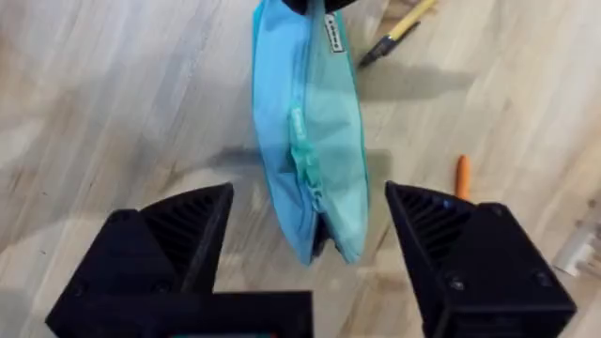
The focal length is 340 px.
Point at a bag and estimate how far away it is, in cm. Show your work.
Pixel: (305, 103)
Edge pixels: (257, 137), (361, 124)
Span in pixels = √((361 - 257)² + (137 - 124)²) = 105 px
Physical span ≈ 8.1 cm
Distance from the camera = focal length · physical span / span in pixels = 340 · 8.1 / 105 = 26.2 cm
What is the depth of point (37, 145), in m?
0.31
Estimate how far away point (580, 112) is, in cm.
33.6
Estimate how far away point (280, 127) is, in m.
0.24
